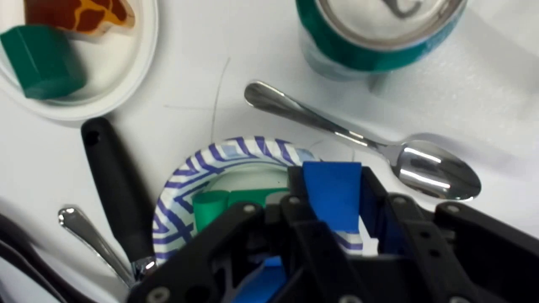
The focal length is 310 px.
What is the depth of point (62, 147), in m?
0.255
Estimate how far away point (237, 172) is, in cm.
24.3
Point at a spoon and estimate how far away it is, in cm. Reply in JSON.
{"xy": [427, 168], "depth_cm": 21.7}
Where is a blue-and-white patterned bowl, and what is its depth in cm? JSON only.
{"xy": [244, 150], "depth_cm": 20.1}
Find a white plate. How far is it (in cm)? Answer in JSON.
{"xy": [116, 56], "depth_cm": 23.6}
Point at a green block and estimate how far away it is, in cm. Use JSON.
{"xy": [45, 63], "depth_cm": 20.9}
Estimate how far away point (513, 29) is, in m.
0.211
